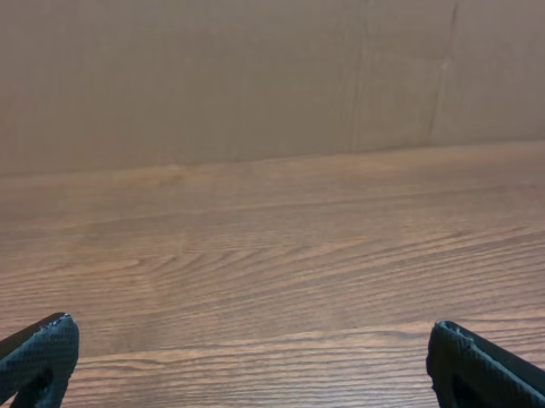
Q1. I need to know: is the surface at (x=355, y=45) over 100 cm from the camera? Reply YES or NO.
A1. NO.

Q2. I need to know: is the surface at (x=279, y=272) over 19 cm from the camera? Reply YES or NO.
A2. YES.

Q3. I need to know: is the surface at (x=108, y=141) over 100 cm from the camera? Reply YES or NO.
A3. NO.

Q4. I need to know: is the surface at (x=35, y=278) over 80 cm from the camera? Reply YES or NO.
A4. NO.

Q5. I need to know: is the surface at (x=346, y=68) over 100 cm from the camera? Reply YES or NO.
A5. NO.

